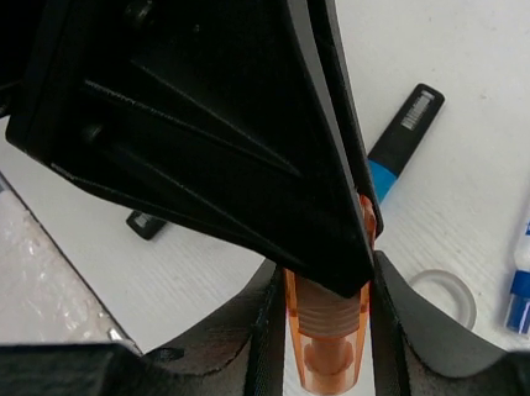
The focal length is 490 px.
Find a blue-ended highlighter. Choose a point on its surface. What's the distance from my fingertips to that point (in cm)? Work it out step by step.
Where the fingertips would meet: pixel (330, 251), depth ≈ 14.9 cm
Blue-ended highlighter: pixel (405, 136), depth ≈ 34.9 cm
Ahead = object depth - fingertip depth = 34.9 - 14.9 = 20.0 cm
Right of the fingertips ≈ 5.2 cm
Down from the fingertips ≈ -5.8 cm
Distance = √(ahead² + right² + down²) = √(20.0² + 5.2² + (-5.8)²) = 21.5 cm
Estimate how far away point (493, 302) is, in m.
0.333
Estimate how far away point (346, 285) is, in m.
0.125
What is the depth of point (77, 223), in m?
0.363
